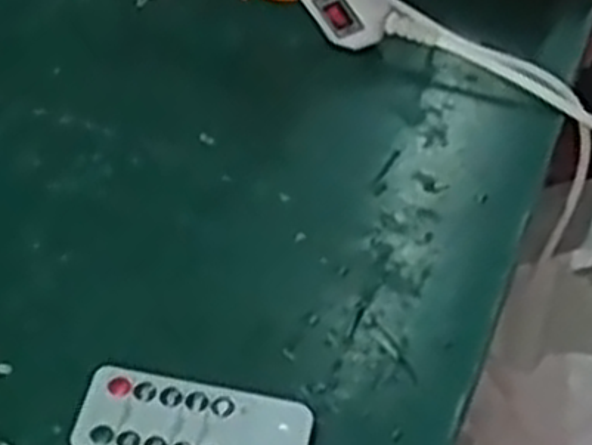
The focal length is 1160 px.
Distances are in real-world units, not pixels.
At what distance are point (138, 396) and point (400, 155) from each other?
18.4 cm

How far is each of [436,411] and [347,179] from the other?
5.23 inches

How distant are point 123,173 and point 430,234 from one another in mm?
142

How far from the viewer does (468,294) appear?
47.6cm

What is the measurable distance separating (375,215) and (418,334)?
69mm

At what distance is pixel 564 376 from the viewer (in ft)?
2.137

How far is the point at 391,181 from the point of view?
1.747 feet

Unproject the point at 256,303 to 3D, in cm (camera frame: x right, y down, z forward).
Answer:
(-1.6, 3.3, 47.5)

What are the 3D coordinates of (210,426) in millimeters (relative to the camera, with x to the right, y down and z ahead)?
(-31, 74, 424)

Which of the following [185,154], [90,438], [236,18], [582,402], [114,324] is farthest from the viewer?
[582,402]

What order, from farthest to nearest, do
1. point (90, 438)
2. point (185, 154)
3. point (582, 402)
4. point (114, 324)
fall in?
point (582, 402) > point (185, 154) > point (114, 324) > point (90, 438)

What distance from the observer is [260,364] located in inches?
17.80

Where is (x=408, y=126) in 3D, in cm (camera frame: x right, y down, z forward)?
(5.3, -4.6, 55.8)

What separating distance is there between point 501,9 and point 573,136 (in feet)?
0.299

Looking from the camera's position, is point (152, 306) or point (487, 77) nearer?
point (152, 306)

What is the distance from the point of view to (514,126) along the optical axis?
22.08 inches

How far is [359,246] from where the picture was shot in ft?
1.639

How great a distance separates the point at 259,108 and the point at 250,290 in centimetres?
12.6

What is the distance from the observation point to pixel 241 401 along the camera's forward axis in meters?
0.432

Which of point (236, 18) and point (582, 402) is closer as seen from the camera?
point (236, 18)

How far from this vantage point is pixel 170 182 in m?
0.522

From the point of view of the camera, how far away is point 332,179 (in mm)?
529
